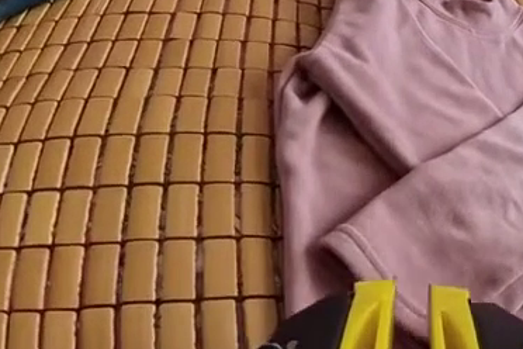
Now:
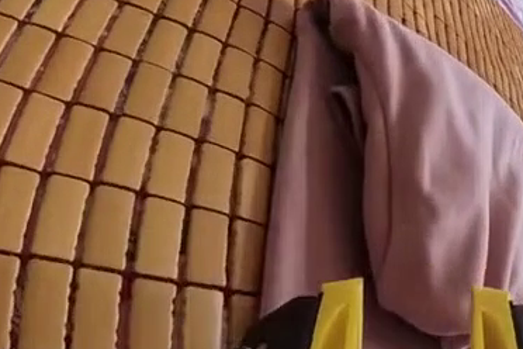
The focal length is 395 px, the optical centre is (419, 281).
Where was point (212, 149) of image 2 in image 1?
[212, 305]
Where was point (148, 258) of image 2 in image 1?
out of view
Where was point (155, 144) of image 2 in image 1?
[159, 320]
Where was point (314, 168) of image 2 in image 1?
[319, 284]
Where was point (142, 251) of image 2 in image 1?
out of view
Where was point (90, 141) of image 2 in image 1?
[104, 339]
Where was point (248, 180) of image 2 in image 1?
[255, 323]
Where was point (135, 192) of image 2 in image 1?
out of view
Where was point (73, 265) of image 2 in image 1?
out of view
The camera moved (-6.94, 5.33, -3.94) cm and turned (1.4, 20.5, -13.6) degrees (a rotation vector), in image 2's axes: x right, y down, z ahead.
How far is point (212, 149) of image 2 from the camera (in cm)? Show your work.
In image 1: (212, 305)
Lens distortion: too large to triangulate
Depth ≈ 19.1 cm
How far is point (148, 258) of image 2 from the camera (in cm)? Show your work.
In image 1: out of view, so can't triangulate
Depth ≈ 15.5 cm
